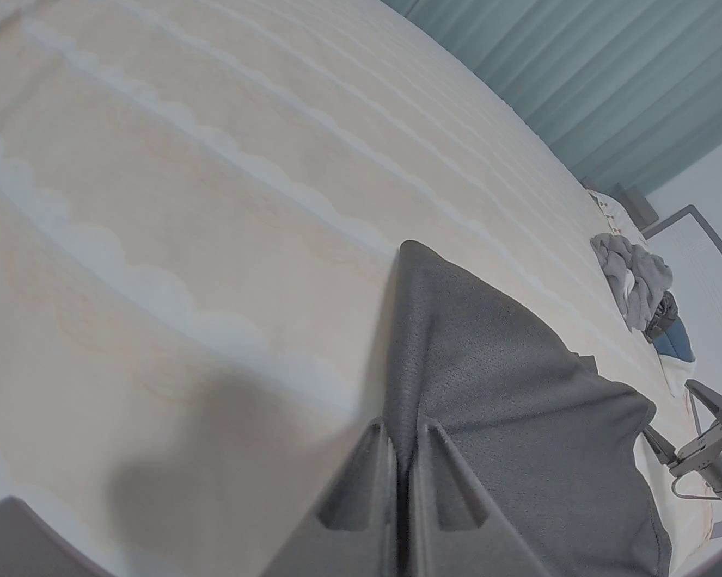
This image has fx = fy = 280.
- Less than 0.1 meters between the lens and point (250, 35)? (Y/N)
- N
- What's farther from the viewpoint: point (410, 191) or point (522, 130)?
- point (522, 130)
- What's the distance to point (436, 187) from the camera position, in m?
- about 0.209 meters
